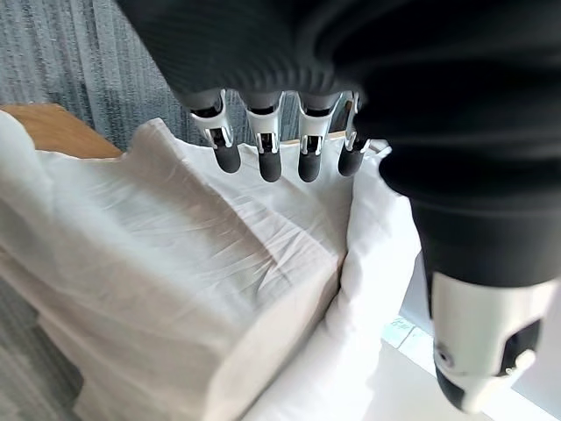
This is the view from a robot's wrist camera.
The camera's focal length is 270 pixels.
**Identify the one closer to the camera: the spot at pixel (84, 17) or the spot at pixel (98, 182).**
The spot at pixel (98, 182) is nearer.

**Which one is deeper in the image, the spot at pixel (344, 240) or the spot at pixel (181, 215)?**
It's the spot at pixel (344, 240).

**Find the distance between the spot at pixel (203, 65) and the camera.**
It's roughly 7.1 centimetres from the lens.

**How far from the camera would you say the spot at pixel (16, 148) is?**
Somewhere near 28.6 centimetres.

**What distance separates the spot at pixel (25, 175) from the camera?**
Approximately 27.8 centimetres.

